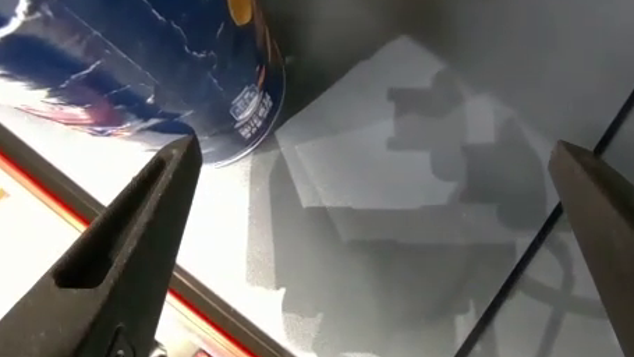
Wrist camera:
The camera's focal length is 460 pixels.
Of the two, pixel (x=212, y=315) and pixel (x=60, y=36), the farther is pixel (x=212, y=315).
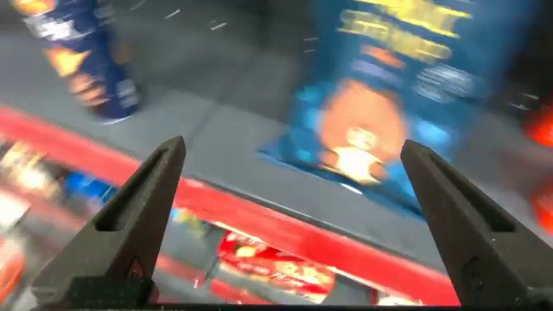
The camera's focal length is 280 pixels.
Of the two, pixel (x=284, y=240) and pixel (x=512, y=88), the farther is pixel (x=512, y=88).
